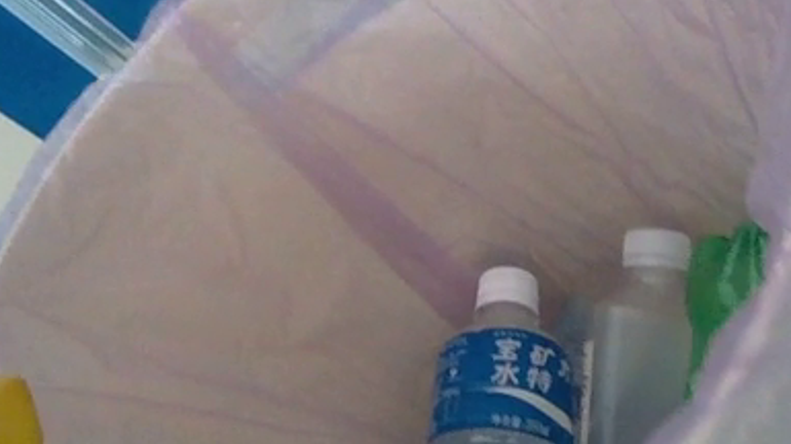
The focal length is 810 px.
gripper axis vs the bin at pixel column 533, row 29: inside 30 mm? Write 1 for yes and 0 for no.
0

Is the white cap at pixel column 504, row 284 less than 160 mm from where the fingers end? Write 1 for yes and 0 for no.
0

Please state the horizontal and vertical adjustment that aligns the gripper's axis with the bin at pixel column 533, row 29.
Go 39 mm right and 37 mm down.

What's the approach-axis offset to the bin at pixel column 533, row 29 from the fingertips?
Close to 238 mm.

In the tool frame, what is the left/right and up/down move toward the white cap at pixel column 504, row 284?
Shift 35 mm right and 172 mm down.

